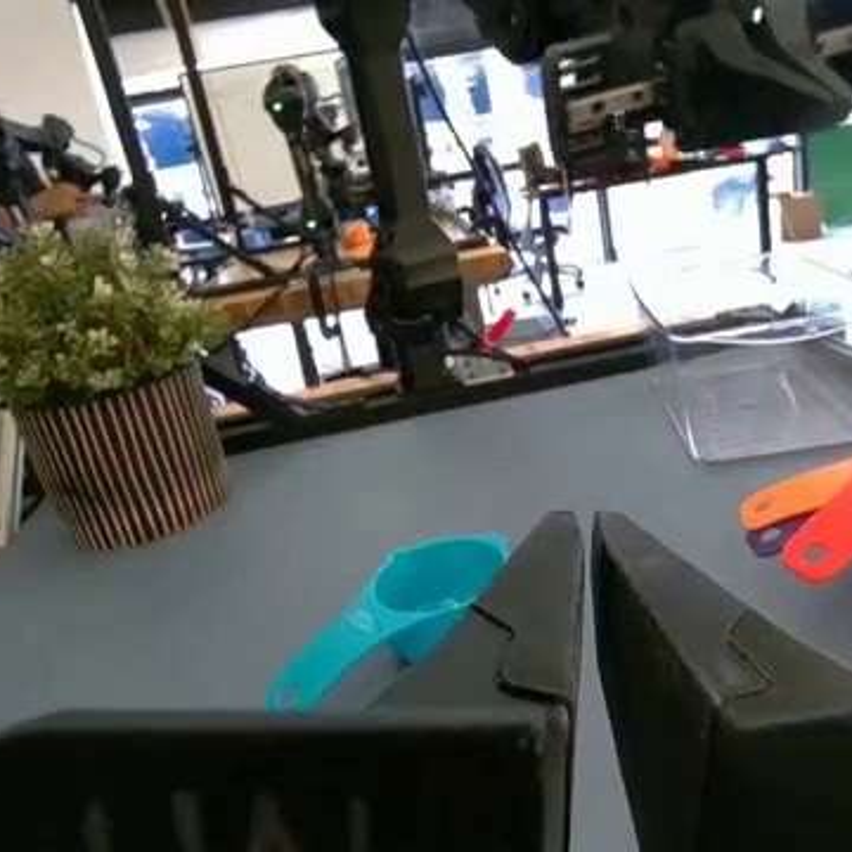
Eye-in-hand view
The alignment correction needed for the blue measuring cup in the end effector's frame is 61mm left and 153mm down.
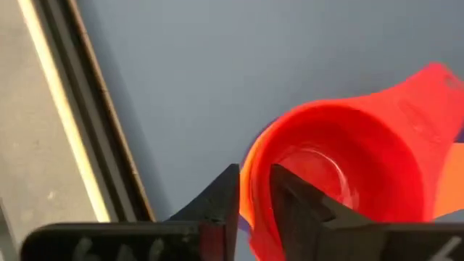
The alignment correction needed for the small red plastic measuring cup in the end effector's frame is 56mm right and 8mm up.
